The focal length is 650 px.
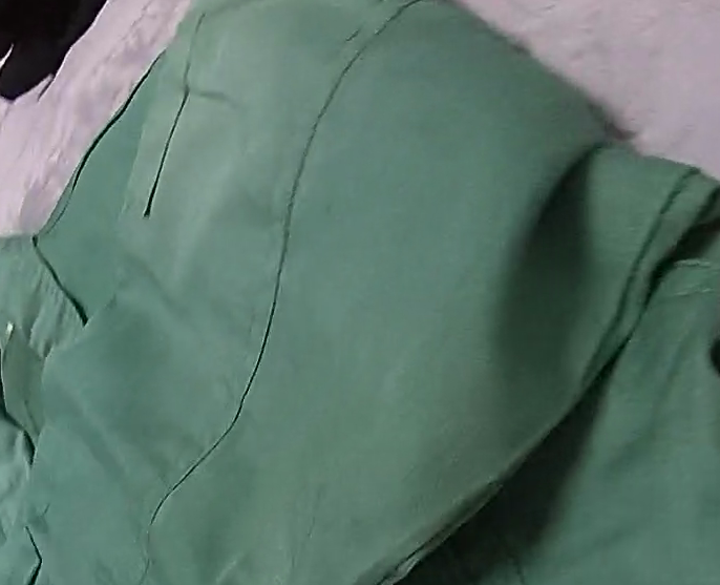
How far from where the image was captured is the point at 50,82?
0.407 meters

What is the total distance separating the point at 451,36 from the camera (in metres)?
0.134

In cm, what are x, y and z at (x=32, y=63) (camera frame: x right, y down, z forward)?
(-22.1, -17.6, 39.6)

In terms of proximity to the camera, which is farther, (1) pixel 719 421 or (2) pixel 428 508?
(2) pixel 428 508

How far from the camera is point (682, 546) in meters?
0.091

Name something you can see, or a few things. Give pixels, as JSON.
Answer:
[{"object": "shirt", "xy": [341, 339]}]

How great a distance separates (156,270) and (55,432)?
0.107 m

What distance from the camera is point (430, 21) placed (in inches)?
5.43

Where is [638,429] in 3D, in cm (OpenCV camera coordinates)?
(4.8, 2.1, 10.2)

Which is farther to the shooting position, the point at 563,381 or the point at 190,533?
the point at 190,533

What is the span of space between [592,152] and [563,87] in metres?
0.018

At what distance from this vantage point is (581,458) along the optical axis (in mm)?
109

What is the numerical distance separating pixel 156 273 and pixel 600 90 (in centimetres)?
15.0

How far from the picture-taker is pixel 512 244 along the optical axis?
11.0cm

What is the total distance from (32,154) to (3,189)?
0.188 ft

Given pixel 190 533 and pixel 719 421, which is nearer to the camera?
pixel 719 421

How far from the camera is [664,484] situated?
96 millimetres

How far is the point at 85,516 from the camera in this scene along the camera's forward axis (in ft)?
0.772
